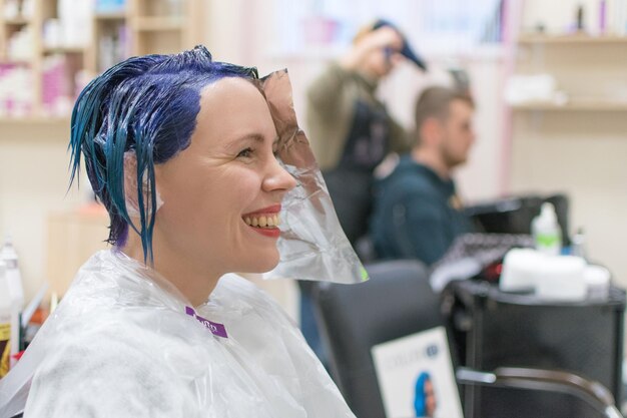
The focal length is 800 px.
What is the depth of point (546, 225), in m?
2.461
